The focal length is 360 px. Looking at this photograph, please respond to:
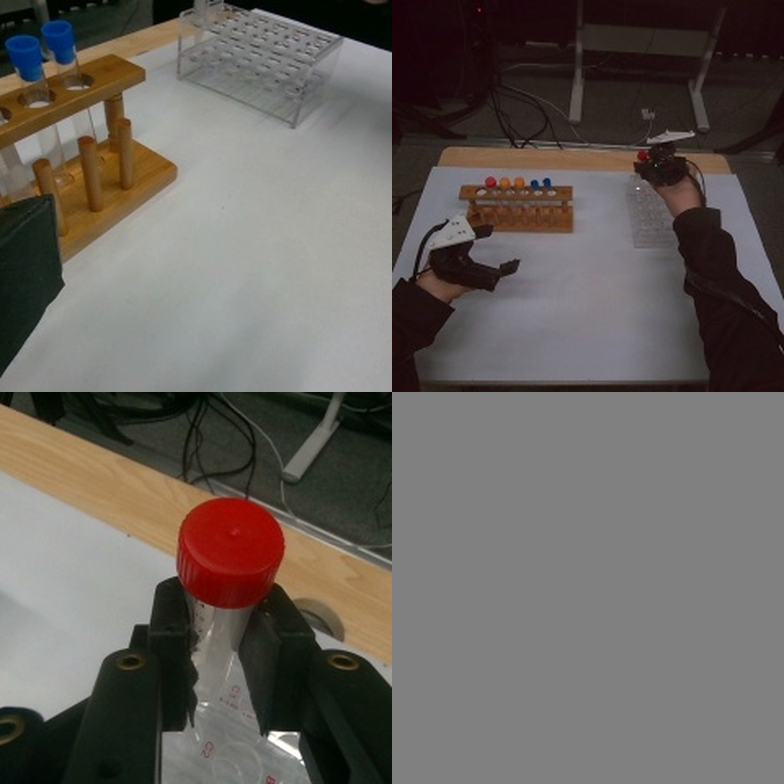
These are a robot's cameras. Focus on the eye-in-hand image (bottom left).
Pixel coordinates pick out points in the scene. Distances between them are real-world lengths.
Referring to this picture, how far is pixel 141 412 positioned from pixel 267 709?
1.532m

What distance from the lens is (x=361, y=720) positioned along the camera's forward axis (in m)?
0.055

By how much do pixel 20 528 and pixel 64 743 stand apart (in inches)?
9.86

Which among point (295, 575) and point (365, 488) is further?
point (365, 488)

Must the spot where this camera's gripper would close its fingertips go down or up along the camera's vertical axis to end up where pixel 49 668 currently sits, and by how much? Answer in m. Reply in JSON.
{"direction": "down", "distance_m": 0.043}

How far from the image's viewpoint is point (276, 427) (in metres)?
1.468

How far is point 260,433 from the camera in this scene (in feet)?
4.712

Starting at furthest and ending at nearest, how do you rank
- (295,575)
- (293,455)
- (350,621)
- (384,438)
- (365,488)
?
1. (384,438)
2. (293,455)
3. (365,488)
4. (295,575)
5. (350,621)

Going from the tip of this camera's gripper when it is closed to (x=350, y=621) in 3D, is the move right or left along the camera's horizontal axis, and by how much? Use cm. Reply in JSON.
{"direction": "right", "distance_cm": 11.2}

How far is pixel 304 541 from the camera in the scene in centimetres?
31.4

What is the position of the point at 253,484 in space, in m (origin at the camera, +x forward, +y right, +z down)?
(1.259, 0.203, -0.365)

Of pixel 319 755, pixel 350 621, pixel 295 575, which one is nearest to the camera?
pixel 319 755

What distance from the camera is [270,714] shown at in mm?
81

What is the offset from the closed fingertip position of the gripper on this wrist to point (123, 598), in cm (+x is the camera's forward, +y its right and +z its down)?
(13.2, -5.4, 0.1)

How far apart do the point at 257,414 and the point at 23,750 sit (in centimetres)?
167.6

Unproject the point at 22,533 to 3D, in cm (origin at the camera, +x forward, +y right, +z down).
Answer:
(27.0, -13.6, -4.3)

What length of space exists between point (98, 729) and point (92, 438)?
1.453m

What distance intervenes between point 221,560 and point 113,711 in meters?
0.030

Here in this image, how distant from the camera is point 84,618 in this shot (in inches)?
9.21

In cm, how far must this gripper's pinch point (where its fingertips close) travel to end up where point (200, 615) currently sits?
3.6

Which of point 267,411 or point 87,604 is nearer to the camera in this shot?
point 87,604

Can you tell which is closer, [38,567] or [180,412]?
[38,567]

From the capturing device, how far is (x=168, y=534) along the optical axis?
1.005 feet

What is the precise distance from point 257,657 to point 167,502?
26.6cm

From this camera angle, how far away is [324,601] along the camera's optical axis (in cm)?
28.0

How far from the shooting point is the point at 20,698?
20.2 cm

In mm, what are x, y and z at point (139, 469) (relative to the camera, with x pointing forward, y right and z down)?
(351, -56, -118)
